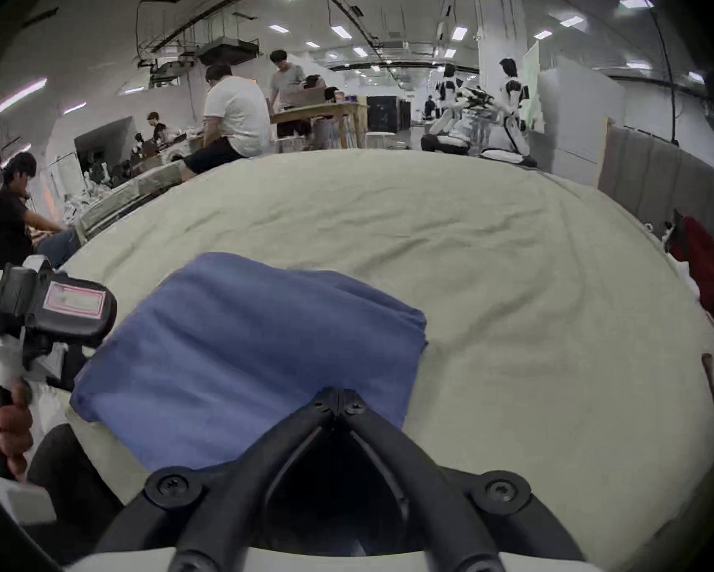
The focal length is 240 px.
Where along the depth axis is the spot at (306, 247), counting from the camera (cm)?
26.9 cm.
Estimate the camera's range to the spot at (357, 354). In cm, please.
13.1 cm.
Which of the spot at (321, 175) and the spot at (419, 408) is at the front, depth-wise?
The spot at (419, 408).
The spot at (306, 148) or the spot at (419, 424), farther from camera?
The spot at (306, 148).
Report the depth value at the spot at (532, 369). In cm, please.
13.4 cm.
